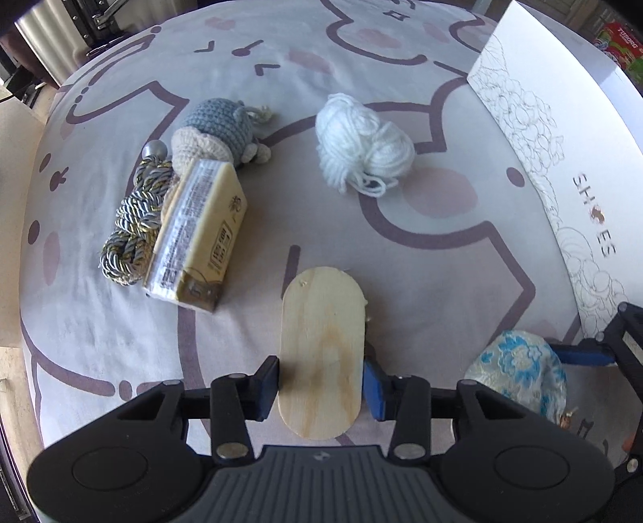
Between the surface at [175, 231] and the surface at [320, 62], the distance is 21 centimetres.
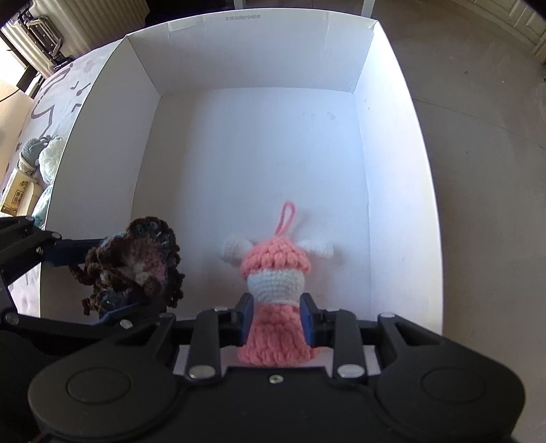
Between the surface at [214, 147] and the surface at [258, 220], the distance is 10 centimetres.
